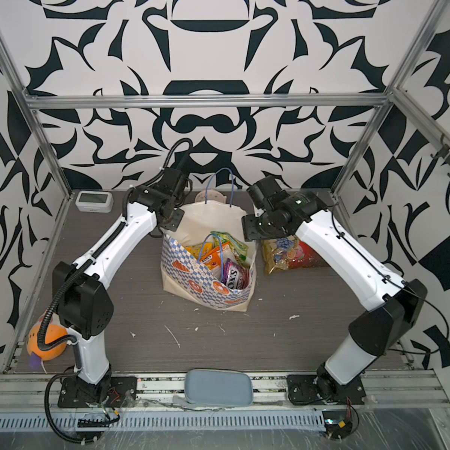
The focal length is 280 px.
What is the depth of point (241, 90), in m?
0.941
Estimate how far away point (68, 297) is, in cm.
50.2
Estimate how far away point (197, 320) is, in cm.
88.3
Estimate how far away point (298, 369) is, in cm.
79.0
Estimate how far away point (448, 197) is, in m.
0.741
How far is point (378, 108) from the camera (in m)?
0.963
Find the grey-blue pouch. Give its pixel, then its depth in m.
(204, 387), 0.733 m
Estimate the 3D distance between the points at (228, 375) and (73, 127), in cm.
96.5
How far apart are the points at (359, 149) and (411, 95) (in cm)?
24.9
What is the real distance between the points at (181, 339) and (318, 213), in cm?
55.1
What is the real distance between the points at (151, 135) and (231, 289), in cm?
67.8
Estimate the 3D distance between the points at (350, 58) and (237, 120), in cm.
37.9
